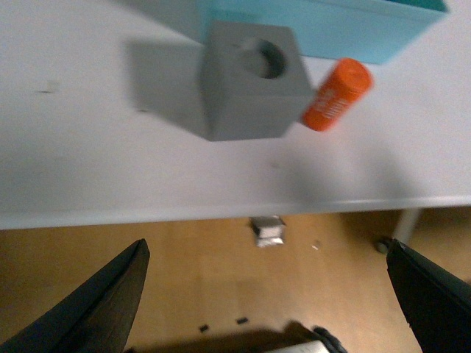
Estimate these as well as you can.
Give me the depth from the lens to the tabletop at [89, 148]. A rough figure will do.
around 28 centimeters
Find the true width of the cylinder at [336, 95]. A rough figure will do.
around 4 centimeters
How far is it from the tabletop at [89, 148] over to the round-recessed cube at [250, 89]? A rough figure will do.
around 16 centimeters
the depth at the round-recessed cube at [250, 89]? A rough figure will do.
around 26 centimeters
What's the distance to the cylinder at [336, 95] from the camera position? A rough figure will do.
around 31 centimeters
